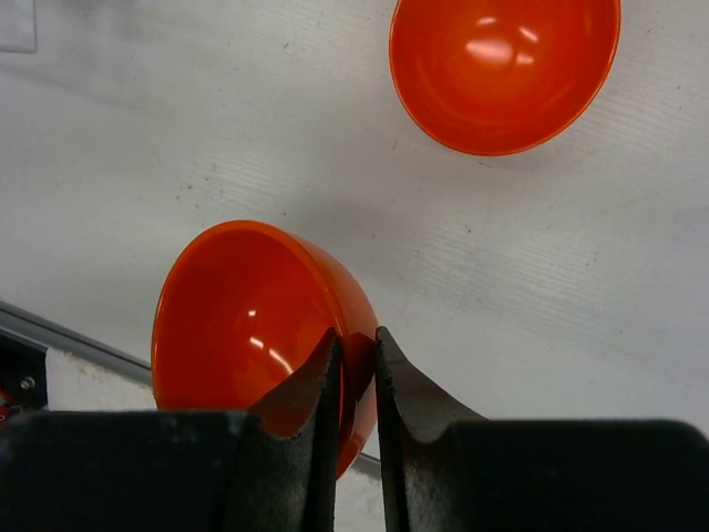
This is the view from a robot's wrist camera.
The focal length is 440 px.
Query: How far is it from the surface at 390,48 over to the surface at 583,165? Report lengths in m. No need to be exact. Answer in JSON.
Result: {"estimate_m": 0.14}
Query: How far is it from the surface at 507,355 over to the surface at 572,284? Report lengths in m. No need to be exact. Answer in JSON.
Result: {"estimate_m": 0.07}
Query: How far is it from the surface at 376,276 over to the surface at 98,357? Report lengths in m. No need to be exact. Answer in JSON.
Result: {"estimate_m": 0.30}
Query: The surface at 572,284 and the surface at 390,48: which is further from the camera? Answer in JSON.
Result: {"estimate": "surface at 572,284"}
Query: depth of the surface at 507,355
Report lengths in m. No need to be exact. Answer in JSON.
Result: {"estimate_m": 0.33}
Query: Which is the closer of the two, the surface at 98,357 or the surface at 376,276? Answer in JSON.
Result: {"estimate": "surface at 376,276"}
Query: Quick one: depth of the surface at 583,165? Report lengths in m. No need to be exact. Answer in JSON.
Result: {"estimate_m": 0.28}
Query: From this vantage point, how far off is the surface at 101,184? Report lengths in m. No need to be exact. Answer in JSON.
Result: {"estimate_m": 0.37}
